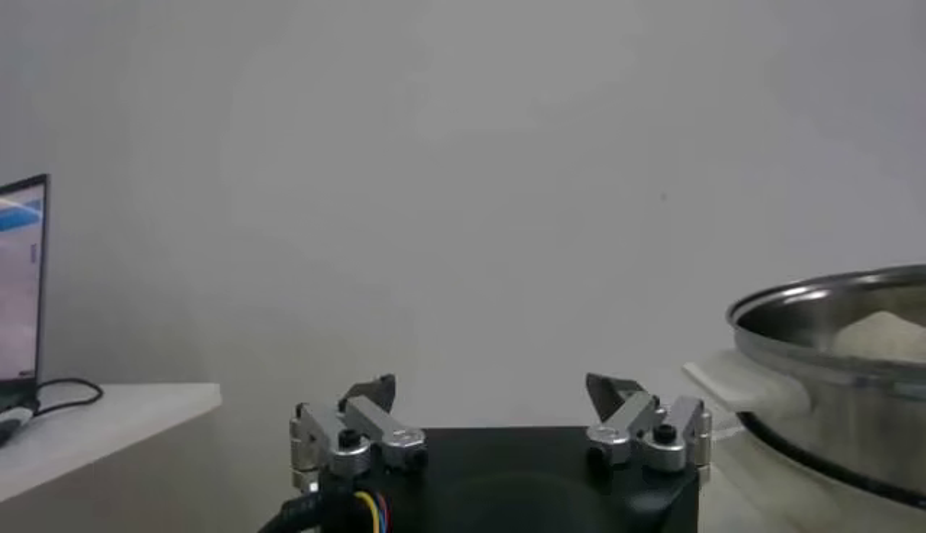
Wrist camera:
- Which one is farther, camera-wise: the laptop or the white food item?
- The laptop.
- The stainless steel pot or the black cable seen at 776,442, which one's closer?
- The stainless steel pot.
